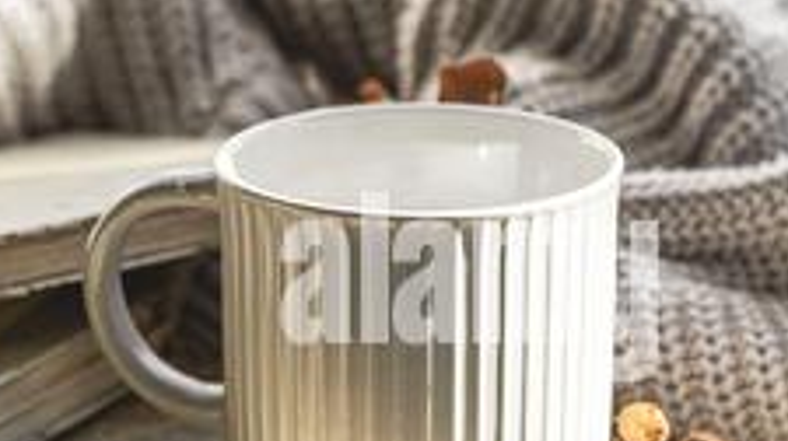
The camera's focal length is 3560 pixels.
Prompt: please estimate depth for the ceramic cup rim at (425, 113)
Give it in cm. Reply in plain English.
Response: The ceramic cup rim at (425, 113) lies at roughly 76.1cm from the camera.

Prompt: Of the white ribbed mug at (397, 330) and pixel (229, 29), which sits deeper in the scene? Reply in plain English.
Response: In terms of distance to the camera, between the white ribbed mug at (397, 330) and pixel (229, 29) the larger belongs to pixel (229, 29).

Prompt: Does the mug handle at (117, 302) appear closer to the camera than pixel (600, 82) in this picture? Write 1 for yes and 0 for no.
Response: 1

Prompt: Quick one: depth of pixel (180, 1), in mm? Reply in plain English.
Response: The estimated depth of pixel (180, 1) from the camera is 905mm.

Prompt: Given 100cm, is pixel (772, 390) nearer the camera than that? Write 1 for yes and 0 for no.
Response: 1

